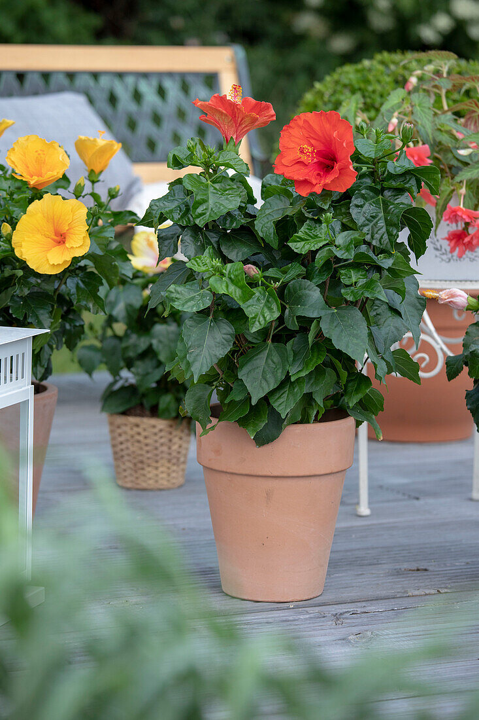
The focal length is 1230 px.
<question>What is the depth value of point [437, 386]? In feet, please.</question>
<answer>Looks like 7.8 ft.</answer>
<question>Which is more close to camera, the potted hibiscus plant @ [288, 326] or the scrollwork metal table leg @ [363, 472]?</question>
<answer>The potted hibiscus plant, it seems.</answer>
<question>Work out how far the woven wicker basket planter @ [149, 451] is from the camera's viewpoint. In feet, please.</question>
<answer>Somewhere near 6.8 ft.</answer>
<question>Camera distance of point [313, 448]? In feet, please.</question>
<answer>I'd say 5.2 ft.</answer>
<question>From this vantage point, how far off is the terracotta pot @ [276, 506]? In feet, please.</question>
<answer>Maybe 5.2 ft.</answer>
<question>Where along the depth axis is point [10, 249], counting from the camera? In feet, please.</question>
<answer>5.5 ft, roughly.</answer>
